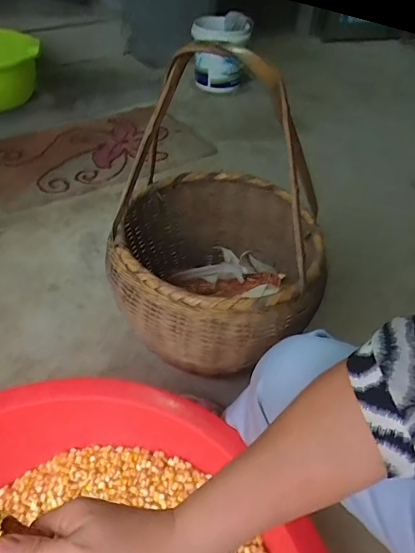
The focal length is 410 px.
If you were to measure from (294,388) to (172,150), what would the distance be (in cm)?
150.9

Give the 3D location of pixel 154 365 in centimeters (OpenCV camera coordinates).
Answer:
(-12.3, 20.5, 94.8)

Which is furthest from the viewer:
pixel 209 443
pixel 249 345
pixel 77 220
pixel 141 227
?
pixel 77 220

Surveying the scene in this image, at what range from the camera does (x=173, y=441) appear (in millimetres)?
649

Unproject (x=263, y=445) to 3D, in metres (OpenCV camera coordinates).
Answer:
(0.040, 0.123, 0.299)

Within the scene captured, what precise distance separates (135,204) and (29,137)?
2.797ft

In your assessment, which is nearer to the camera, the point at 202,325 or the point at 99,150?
the point at 202,325

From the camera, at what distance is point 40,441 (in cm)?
68.0

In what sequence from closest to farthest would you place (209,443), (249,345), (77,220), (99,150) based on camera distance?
(209,443)
(249,345)
(77,220)
(99,150)

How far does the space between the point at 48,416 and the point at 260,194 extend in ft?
1.975

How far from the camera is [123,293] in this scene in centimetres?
69.9

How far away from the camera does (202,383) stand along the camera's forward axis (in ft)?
3.031

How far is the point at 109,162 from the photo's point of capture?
148.6 cm

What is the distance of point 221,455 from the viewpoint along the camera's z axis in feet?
1.973

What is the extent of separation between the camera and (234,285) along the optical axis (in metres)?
0.969

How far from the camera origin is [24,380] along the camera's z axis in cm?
89.0

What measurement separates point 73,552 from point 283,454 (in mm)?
148

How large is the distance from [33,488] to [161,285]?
0.392m

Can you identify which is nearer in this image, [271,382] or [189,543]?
[189,543]

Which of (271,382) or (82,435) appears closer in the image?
(271,382)

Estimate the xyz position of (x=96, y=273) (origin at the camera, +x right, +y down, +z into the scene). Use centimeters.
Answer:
(-29.0, -0.9, 107.1)

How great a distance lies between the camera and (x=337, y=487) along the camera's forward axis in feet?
0.937

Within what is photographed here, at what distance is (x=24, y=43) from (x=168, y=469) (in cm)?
140.4
